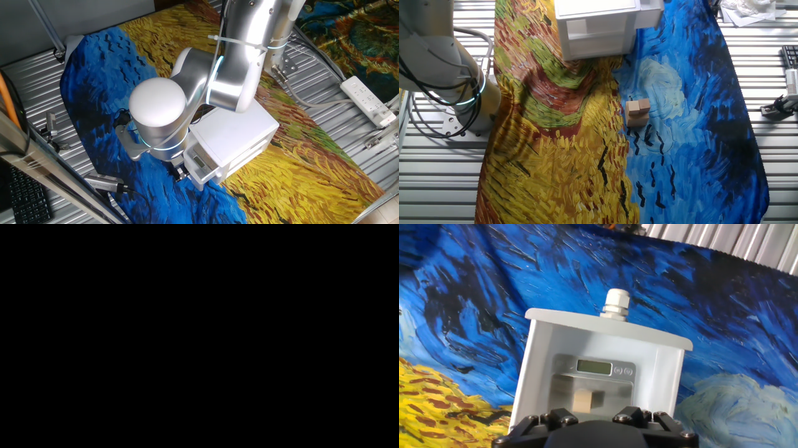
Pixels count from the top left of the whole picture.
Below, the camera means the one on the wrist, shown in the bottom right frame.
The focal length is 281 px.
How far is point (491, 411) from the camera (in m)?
0.460
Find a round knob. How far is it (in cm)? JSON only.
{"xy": [616, 303], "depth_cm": 29.6}
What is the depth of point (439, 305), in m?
0.463
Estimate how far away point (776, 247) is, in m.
0.467
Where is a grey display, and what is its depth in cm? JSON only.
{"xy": [593, 366], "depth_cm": 34.6}
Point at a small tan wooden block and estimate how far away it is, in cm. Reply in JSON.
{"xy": [585, 401], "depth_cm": 33.2}
